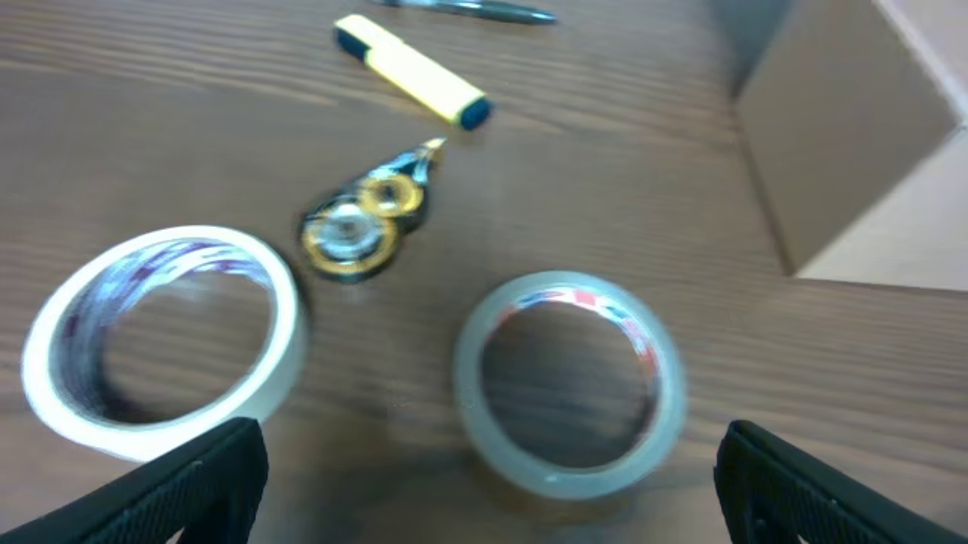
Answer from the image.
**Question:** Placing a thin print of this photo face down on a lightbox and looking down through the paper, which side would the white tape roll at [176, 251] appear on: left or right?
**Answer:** right

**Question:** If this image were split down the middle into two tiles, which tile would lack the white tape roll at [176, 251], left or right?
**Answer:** right

